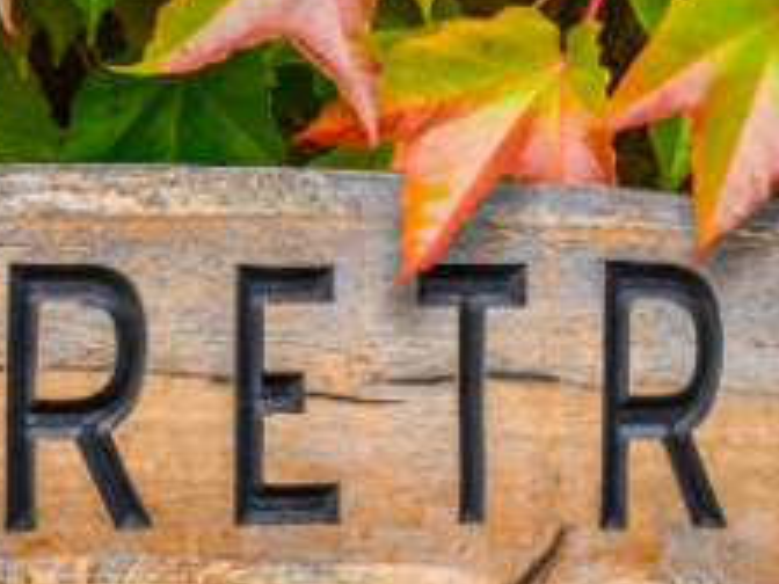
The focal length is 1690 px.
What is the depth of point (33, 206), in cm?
58.5
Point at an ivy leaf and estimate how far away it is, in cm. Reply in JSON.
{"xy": [756, 85], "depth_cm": 59.5}
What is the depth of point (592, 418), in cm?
58.7
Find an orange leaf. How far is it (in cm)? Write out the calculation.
Location: (488, 119)
Endpoints: (405, 185), (596, 33)
Size in pixels = √((596 − 405)² + (185 − 33)²) = 244 px
Physical size ≈ 8.6 cm
Depth = focal length × physical size / size in pixels = 1690 × 8.6 / 244 = 59.6 cm
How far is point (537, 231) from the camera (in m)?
0.585
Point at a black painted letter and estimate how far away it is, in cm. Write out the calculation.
Location: (71, 411)
Endpoints: (36, 526), (74, 265)
Size in pixels = √((74 − 36)² + (526 − 265)²) = 264 px
Physical size ≈ 9.1 cm
Depth = focal length × physical size / size in pixels = 1690 × 9.1 / 264 = 58.3 cm
